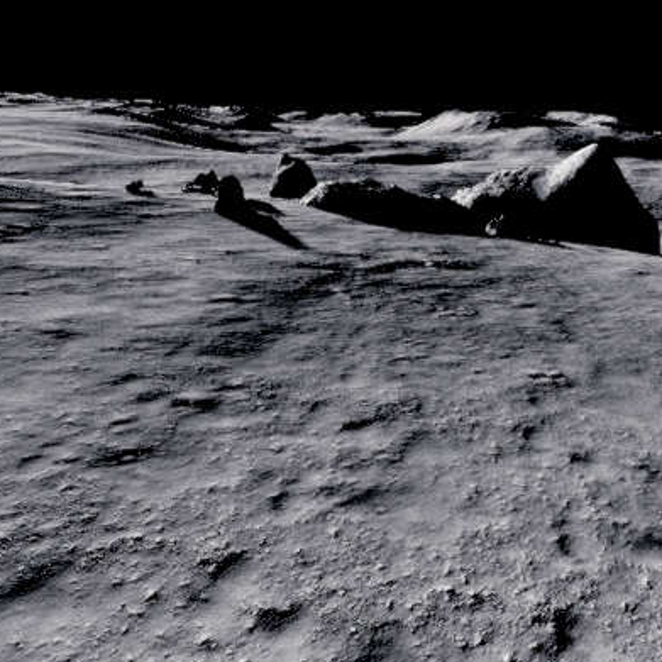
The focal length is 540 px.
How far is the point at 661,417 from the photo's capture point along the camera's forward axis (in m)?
10.8

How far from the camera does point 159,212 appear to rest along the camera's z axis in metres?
26.2

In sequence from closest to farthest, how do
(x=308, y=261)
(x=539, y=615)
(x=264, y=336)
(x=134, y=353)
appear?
1. (x=539, y=615)
2. (x=134, y=353)
3. (x=264, y=336)
4. (x=308, y=261)

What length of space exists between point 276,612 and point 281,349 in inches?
287

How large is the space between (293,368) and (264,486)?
407 cm

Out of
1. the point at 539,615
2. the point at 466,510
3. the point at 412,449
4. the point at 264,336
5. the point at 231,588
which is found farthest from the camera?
the point at 264,336

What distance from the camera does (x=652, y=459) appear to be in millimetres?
9508

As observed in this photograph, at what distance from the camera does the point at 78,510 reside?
8.52m

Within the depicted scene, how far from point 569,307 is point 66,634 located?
15.1 m

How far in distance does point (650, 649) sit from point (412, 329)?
372 inches

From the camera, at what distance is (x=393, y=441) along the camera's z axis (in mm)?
10053

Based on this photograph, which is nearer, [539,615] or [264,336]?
[539,615]

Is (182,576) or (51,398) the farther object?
(51,398)

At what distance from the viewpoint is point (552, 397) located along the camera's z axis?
1160cm

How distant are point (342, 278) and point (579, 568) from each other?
12.8m

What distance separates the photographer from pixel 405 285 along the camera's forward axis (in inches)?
722

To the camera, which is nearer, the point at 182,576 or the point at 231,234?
the point at 182,576

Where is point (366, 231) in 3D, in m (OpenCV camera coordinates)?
(1.77, -4.87, 25.49)

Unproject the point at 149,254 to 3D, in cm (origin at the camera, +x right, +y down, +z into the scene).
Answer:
(-639, -288, 2016)

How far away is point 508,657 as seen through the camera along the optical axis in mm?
6252

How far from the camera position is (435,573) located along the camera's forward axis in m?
7.34

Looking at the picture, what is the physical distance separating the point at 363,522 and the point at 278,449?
7.33 feet

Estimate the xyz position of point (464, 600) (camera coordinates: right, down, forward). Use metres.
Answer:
(1.66, 3.19, 6.95)
